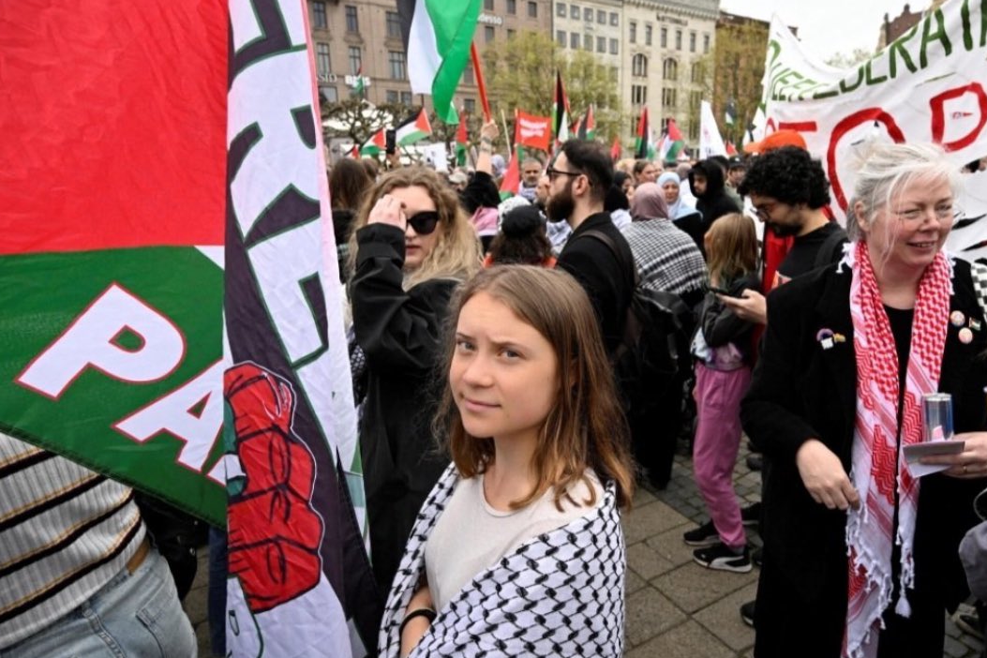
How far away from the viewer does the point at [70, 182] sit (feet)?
Maybe 4.4 ft.
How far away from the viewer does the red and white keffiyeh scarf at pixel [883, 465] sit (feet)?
Maybe 6.3 ft.
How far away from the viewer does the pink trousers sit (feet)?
Maybe 10.9 ft.
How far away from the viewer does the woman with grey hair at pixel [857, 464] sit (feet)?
Maybe 6.5 ft.
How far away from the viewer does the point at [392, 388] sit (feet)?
Maybe 7.1 ft.
